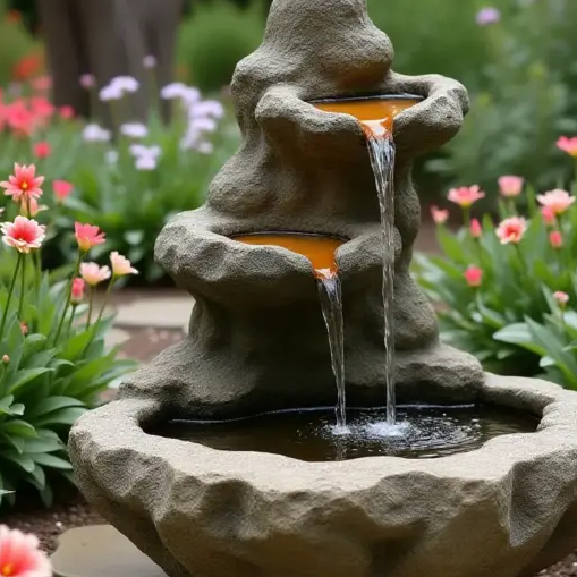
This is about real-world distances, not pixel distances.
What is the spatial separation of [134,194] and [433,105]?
4.55 m

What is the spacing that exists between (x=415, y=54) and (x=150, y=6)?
2.40 metres

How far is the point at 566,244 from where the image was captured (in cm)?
518

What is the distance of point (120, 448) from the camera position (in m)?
3.08

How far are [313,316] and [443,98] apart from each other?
704mm

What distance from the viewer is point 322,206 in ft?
11.9

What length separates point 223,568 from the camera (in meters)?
3.01

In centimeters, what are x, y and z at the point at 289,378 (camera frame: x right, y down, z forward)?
(0, 25, 367)

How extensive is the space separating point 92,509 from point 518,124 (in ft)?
18.4

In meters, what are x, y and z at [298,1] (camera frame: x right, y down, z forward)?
(0.03, -0.79, 3.56)

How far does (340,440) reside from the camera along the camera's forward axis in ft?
11.1

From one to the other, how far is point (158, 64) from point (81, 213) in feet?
10.4

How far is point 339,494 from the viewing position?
2.72 metres

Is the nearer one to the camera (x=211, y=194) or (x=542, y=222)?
(x=211, y=194)

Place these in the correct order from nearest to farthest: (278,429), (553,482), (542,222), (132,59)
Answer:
(553,482) < (278,429) < (542,222) < (132,59)

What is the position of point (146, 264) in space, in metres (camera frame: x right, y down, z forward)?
(-0.85, -0.14, 7.77)

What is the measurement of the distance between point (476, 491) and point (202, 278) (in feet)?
3.22

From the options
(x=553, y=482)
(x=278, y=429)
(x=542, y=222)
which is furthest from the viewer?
(x=542, y=222)

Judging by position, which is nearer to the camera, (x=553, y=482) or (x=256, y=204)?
(x=553, y=482)

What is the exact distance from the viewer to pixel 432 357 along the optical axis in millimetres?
3720

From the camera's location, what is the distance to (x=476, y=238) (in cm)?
526

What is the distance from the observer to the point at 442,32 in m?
11.3

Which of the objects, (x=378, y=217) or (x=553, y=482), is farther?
(x=378, y=217)
